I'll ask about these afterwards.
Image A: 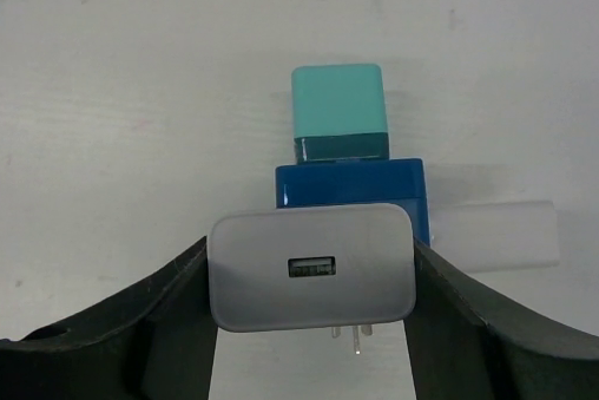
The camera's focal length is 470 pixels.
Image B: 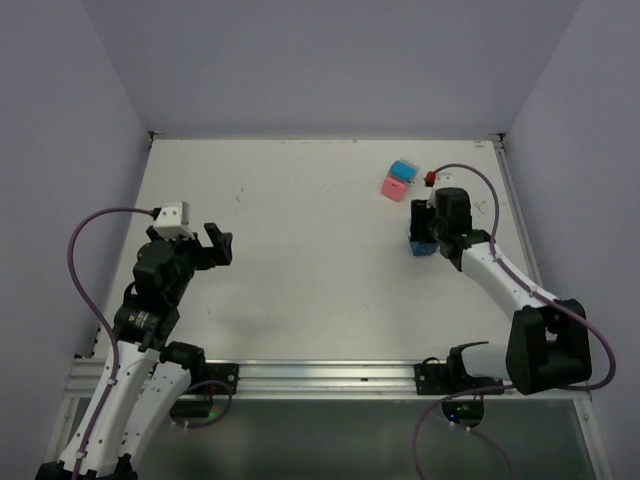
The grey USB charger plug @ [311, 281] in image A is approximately 3.1 centimeters in width.
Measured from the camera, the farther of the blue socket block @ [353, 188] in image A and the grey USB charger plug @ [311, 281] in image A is the blue socket block.
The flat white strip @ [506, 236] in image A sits 20.3 centimeters from the camera.
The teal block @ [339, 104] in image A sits 19.8 centimeters from the camera.
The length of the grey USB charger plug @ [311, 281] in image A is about 5.4 centimeters.
